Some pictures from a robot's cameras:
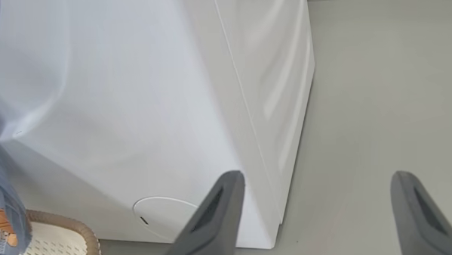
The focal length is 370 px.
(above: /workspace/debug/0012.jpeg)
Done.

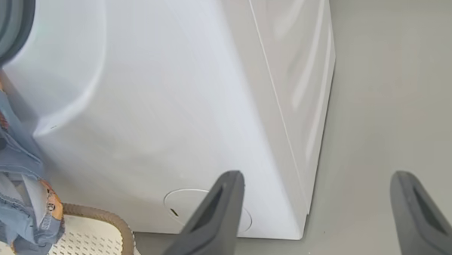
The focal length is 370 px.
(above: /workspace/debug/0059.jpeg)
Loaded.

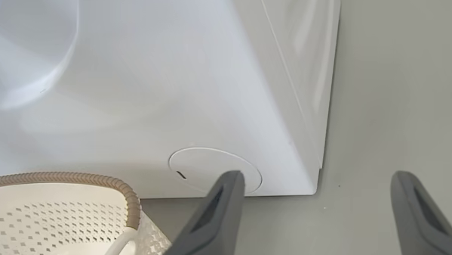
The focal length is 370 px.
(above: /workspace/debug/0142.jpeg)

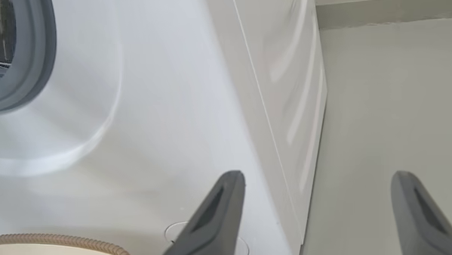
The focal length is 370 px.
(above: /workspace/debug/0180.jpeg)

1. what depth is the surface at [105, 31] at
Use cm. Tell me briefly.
Maybe 30.9 cm.
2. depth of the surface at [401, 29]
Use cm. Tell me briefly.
Around 88.4 cm.
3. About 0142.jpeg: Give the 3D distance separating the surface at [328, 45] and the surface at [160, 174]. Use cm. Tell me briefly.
roughly 28.4 cm
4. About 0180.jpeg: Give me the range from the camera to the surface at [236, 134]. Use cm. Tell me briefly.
32.1 cm.
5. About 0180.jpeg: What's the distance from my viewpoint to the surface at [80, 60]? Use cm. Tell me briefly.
Approximately 34.1 cm.
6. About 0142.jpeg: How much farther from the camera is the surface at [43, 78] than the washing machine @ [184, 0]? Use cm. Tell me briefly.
The surface at [43, 78] is farther by 12.9 cm.
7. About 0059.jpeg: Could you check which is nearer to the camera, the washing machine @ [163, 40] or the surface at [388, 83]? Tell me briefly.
The washing machine @ [163, 40], it seems.
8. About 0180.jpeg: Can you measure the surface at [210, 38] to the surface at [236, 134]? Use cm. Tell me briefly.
About 9.0 cm apart.
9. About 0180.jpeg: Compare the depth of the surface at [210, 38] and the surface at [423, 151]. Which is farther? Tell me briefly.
The surface at [423, 151].
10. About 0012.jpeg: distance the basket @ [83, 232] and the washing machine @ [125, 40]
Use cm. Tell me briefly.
approx 21.8 cm
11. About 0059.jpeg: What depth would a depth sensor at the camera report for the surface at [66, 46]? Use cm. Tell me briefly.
Roughly 33.1 cm.
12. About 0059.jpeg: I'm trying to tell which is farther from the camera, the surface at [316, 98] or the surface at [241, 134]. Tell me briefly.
I think the surface at [316, 98].
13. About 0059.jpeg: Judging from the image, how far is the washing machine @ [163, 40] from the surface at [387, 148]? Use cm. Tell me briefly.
Just about 38.1 cm.
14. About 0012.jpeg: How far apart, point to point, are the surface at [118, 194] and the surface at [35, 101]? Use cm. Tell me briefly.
It's about 12.5 cm.
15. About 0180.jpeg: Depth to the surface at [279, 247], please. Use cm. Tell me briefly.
42.9 cm or so.
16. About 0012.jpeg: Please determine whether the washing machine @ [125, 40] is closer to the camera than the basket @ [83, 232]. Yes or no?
Yes.
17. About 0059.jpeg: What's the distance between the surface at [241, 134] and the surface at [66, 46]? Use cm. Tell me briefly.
I get 15.9 cm.
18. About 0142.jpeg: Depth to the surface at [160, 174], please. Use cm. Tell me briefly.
Its depth is about 45.1 cm.
